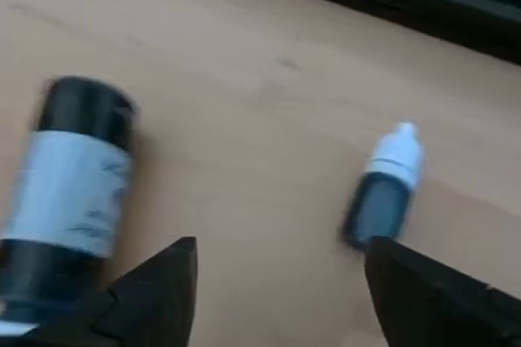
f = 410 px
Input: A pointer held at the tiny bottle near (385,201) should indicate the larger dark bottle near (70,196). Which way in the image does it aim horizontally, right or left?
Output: Left.
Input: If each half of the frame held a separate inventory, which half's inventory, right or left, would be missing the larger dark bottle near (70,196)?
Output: Right.
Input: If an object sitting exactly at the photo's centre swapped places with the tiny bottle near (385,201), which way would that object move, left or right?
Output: Right.
